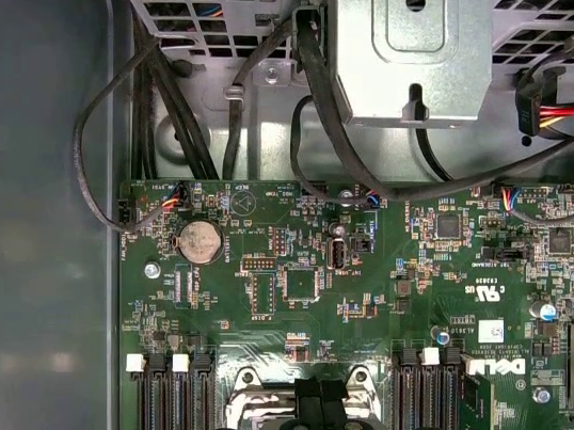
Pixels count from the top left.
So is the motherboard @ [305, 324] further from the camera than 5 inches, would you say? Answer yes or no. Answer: Yes
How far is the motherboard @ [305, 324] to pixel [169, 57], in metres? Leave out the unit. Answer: 0.15
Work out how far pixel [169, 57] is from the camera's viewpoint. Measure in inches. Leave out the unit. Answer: 8
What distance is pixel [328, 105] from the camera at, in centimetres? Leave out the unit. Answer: 14
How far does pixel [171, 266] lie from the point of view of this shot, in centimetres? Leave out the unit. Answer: 21
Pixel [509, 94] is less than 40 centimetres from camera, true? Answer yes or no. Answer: Yes
